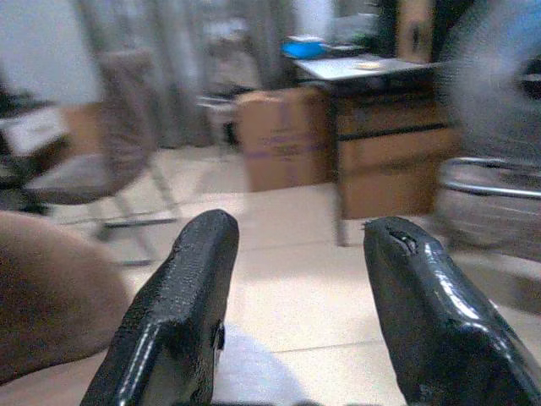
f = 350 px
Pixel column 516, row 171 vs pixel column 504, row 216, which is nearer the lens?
The closer one is pixel column 504, row 216.

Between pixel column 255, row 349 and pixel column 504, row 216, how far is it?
My estimate is 675 millimeters.

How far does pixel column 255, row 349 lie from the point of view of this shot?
702 millimeters or so.

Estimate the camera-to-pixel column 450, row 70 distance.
The camera is 923 millimeters from pixel column 450, row 70.

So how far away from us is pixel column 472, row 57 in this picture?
Depth: 863 millimeters.

